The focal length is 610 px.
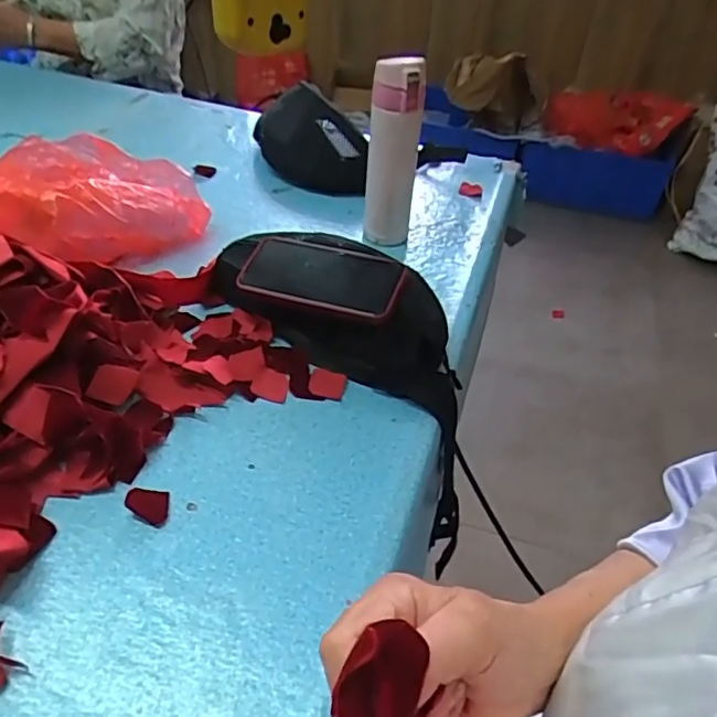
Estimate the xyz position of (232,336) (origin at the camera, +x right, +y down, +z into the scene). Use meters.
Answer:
(-0.128, -0.022, 0.623)

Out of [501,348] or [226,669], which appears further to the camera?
[501,348]

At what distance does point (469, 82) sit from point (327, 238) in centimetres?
179.8

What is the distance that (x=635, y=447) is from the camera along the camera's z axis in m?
1.45

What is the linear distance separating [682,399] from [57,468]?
159.3cm

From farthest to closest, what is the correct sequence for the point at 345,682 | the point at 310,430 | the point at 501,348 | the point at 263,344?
the point at 501,348
the point at 263,344
the point at 310,430
the point at 345,682

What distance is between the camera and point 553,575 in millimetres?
1260

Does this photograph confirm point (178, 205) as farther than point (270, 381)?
Yes

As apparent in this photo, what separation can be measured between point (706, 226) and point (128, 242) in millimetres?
1965

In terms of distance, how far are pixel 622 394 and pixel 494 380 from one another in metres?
0.36

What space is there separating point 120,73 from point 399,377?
3.463ft

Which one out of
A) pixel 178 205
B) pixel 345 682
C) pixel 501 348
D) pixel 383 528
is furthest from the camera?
pixel 501 348

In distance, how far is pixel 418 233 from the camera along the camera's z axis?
81.0 centimetres

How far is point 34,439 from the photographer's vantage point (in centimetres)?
49.2

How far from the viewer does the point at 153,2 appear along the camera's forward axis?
3.957 ft

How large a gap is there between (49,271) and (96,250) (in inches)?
5.10

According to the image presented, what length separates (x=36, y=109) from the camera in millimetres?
1029

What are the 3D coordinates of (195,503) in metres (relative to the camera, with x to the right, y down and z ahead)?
(-0.131, 0.117, 0.494)

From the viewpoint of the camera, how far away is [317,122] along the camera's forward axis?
0.94 meters

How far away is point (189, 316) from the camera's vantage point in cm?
66.0

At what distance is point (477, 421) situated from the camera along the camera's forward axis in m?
1.42

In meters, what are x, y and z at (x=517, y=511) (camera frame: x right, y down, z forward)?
(0.341, 0.327, 1.311)

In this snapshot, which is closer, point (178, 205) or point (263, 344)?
point (263, 344)
